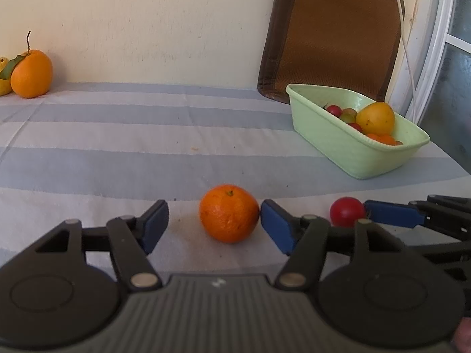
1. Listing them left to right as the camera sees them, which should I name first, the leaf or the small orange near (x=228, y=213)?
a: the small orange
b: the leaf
b
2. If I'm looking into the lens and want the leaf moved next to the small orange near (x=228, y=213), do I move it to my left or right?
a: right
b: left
b
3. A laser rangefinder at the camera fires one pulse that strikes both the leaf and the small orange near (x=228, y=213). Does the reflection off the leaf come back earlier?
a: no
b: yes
a
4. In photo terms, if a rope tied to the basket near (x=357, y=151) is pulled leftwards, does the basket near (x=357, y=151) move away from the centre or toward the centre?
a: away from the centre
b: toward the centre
b
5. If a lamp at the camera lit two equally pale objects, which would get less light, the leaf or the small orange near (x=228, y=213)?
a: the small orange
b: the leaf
b
